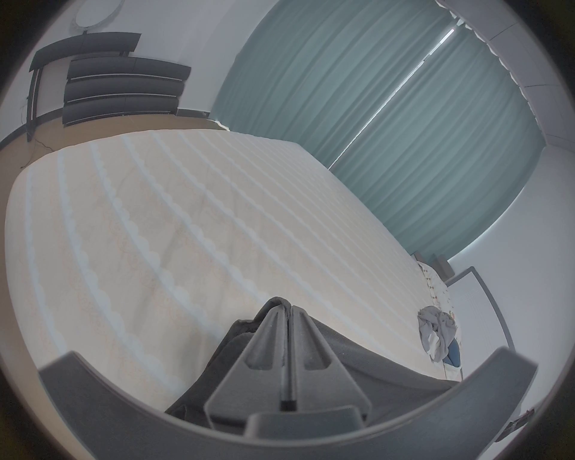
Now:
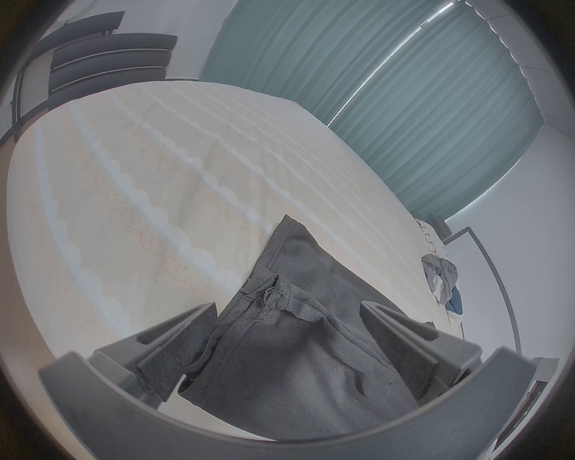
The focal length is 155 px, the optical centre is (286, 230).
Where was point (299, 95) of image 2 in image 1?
[303, 135]
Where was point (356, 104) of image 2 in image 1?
[358, 145]
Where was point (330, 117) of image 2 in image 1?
[331, 159]
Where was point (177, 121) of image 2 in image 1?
[149, 194]
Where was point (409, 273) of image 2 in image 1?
[397, 342]
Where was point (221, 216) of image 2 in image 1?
[172, 324]
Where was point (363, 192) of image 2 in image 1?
[354, 252]
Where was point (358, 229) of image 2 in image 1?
[336, 310]
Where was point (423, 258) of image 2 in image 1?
[420, 313]
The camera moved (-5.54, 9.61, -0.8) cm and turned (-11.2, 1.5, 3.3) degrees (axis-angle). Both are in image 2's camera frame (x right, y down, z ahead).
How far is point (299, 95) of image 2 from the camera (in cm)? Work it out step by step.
Match in image 1: (303, 135)
Lens distortion: too large to triangulate
Estimated depth ≈ 115.1 cm
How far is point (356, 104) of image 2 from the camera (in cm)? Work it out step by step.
Match in image 1: (358, 145)
Lens distortion: too large to triangulate
Estimated depth ≈ 105.8 cm
